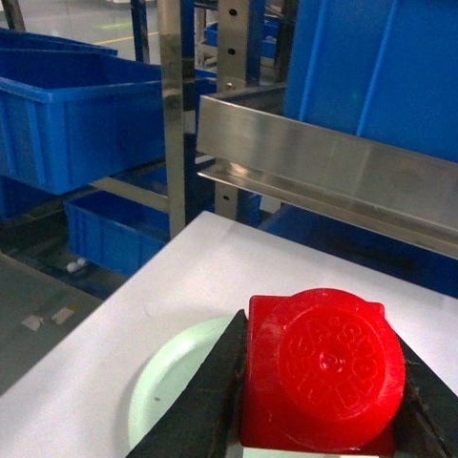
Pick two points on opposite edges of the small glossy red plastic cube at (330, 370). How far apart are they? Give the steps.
Physical size ≈ 2.9 cm
Endpoints: (247, 365), (403, 376)
Size in pixels = √((403 − 247)² + (376 − 365)²) = 156 px
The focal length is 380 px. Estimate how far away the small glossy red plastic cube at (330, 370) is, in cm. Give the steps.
Depth = focal length × physical size ÷ size in pixels = 380 × 2.9 ÷ 156 = 7.1 cm
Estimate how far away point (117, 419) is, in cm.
32.3
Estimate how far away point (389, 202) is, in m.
0.425
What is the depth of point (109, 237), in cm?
105.9
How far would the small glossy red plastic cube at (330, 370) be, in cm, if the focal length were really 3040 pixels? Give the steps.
Depth = focal length × physical size ÷ size in pixels = 3040 × 2.9 ÷ 156 = 56.5 cm
